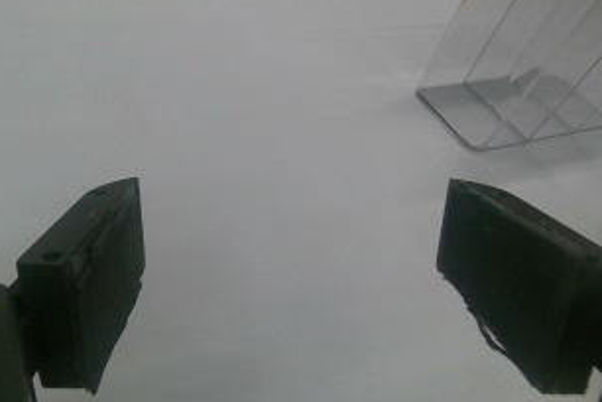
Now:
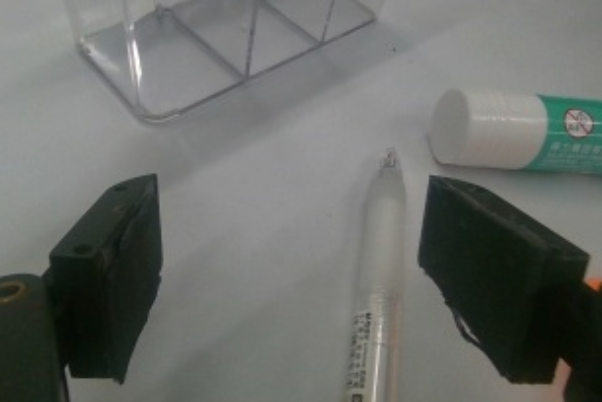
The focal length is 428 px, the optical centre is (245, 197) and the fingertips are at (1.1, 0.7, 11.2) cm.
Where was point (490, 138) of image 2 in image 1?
out of view
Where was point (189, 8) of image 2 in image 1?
[481, 87]
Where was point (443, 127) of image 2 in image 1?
out of view
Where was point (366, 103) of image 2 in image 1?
out of view
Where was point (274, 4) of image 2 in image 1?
[546, 99]
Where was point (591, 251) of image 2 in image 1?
out of view
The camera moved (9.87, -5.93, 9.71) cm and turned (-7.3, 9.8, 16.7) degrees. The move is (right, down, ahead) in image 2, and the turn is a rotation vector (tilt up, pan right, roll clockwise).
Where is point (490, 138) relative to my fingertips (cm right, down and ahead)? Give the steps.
Same point in image 1: out of view, so can't triangulate
Estimated depth ~ 13.2 cm
Right of the camera = (x - centre x) * depth / focal length = (490 - 245) * 13.2 / 428 = 7.6 cm
Down from the camera = (y - centre y) * depth / focal length = (138 - 197) * 13.2 / 428 = -1.8 cm
From the fingertips = (right, down, depth) - fingertips = (7.6, -1.8, 13.2) - (1.1, 0.7, 11.2) = (6.5, -2.5, 2.0) cm
Would closing now pinch that exact spot? no
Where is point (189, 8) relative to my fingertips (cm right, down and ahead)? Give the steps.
Same point in image 1: (481, 87)
Lens distortion: small
Corrected for the turn = (481, 87) rotated by (7.3, -9.8, -16.7) degrees = (356, -16)
Disparity in x = 356 - 189 = 167 px
Pixels from centre = 356 - 245 = 111 px
Depth = (focal length * move right - pixels from centre * move ahead) / disparity = (428 * 9.87 - 111 * 9.71) / 167 = (4224.36 - 1077.81) / 167 = 3146.55 / 167 = 18.8 cm
Right of the camera = (x - centre x) * depth / focal length = (189 - 245) * 18.8 / 428 = -2.5 cm
Down from the camera = (y - centre y) * depth / focal length = (8 - 197) * 18.8 / 428 = -8.3 cm
From the fingertips = (right, down, depth) - fingertips = (-2.5, -8.3, 18.8) - (1.1, 0.7, 11.2) = (-3.6, -9.0, 7.6) cm
Would closing now pinch that exact spot? no
